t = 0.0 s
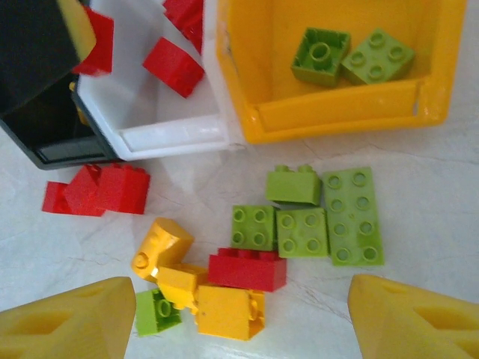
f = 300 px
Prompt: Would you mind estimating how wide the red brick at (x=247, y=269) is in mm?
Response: Around 25 mm

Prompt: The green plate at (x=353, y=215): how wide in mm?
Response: Around 32 mm

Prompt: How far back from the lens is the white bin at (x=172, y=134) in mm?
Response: Around 228 mm

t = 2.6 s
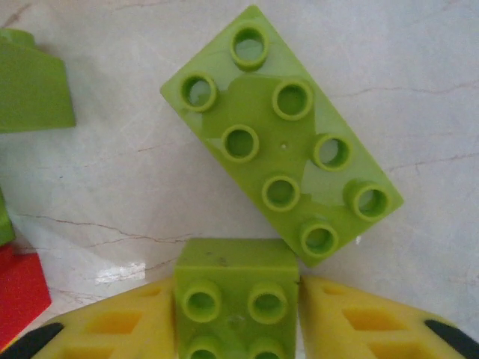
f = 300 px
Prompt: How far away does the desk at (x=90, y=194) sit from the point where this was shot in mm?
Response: Around 91 mm

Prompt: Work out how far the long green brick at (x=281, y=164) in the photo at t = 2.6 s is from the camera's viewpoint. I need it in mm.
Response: Around 74 mm

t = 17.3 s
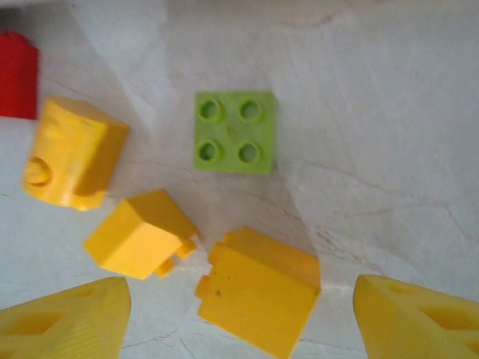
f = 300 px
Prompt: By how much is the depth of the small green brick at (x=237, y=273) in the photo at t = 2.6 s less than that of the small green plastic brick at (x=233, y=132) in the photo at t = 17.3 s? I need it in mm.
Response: 41 mm

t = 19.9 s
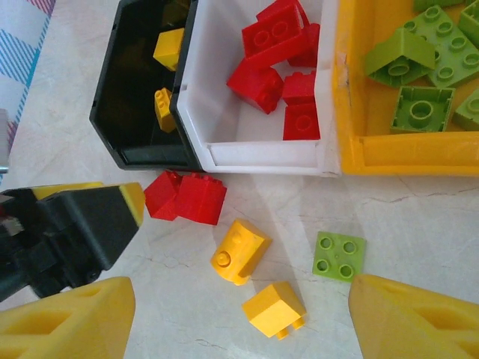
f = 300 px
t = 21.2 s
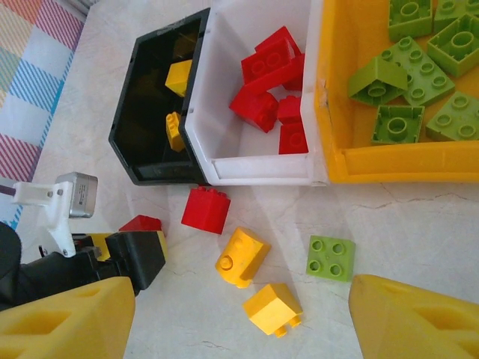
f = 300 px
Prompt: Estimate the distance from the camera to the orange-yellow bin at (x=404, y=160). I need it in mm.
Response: Around 197 mm

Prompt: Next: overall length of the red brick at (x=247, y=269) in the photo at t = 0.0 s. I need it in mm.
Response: Around 55 mm

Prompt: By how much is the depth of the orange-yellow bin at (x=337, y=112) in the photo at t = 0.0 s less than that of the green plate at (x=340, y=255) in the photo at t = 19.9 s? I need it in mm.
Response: 28 mm

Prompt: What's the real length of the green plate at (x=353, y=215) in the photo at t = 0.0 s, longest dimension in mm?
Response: Around 63 mm

